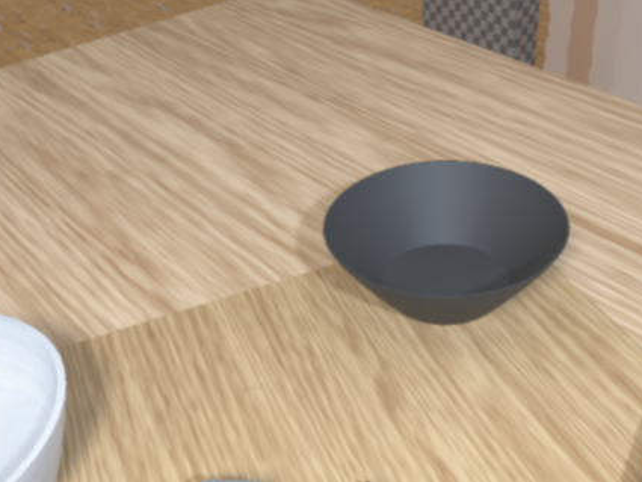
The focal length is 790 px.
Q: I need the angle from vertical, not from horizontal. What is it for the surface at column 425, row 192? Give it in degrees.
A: ~35 degrees
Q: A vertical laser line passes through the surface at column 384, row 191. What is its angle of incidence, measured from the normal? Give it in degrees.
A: ~57 degrees
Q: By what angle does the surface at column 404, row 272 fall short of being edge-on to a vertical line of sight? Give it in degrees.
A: ~90 degrees
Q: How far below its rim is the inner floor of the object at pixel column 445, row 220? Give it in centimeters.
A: ~4.0 cm
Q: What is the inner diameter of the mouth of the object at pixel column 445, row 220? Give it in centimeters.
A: ~12.7 cm
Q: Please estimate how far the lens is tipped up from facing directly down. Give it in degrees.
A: ~56 degrees
